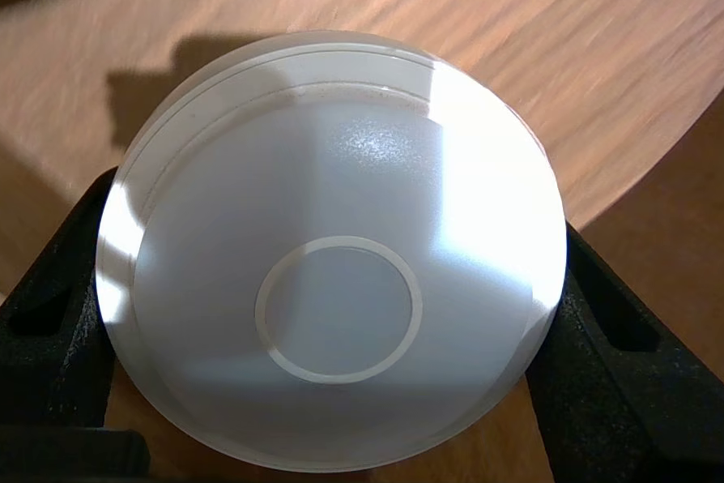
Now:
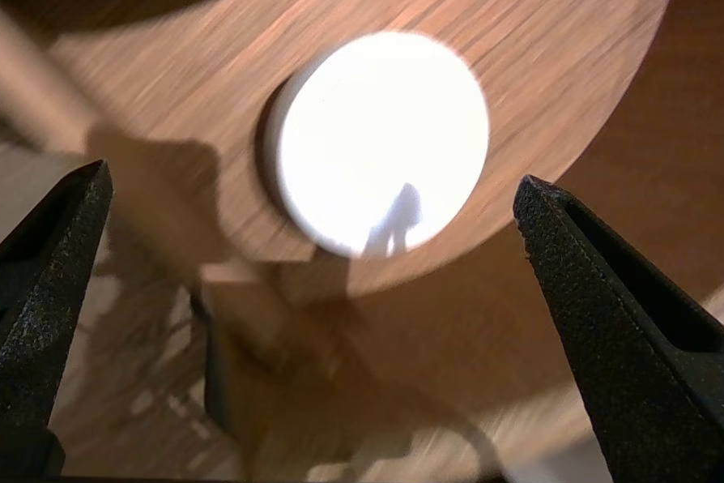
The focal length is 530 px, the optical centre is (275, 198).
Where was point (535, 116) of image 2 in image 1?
[583, 123]
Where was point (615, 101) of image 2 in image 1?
[706, 101]
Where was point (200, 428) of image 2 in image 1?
hidden
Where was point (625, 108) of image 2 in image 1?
[721, 113]
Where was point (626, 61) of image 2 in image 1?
out of view
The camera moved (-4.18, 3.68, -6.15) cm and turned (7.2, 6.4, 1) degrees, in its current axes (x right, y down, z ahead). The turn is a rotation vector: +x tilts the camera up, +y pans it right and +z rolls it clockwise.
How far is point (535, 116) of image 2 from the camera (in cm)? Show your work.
Match in image 1: (583, 123)
Lens distortion: small
Corrected for the turn = (583, 123) rotated by (-7.2, -6.4, -1) degrees = (505, 188)
Disparity in y = 188 - 116 = 72 px
Pixels from centre = 188 - 198 = -10 px
Depth = (focal length · move down - pixels from centre · move ahead) / disparity = (530 · 3.68 - (-10) · (-6.15)) / 72 = (1950.4 - 61.5) / 72 = 1888.9 / 72 = 26.2 cm
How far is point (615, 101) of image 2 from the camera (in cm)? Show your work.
Match in image 1: (706, 101)
Lens distortion: small
Corrected for the turn = (706, 101) rotated by (-7.2, -6.4, -1) degrees = (609, 167)
Disparity in y = 167 - 101 = 66 px
Pixels from centre = 167 - 198 = -31 px
Depth = (focal length · move down - pixels from centre · move ahead) / disparity = (530 · 3.68 - (-31) · (-6.15)) / 66 = (1950.4 - 190.65) / 66 = 1759.75 / 66 = 26.7 cm
